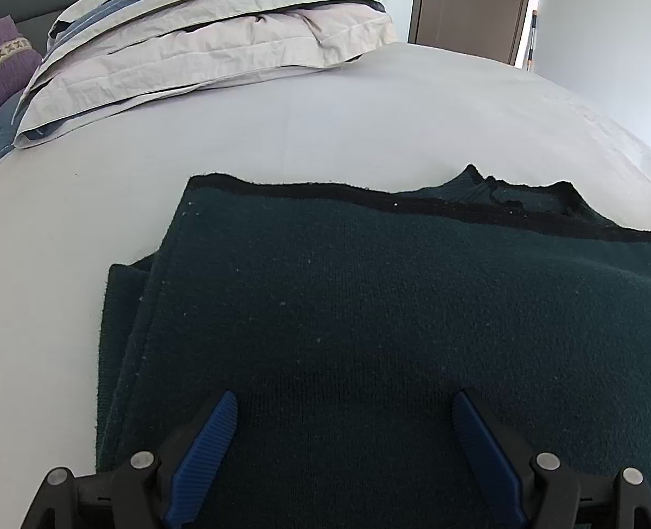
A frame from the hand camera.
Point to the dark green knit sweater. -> 395,320
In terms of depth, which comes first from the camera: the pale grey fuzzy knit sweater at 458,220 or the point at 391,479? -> no pale grey fuzzy knit sweater in view
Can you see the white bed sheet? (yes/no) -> yes
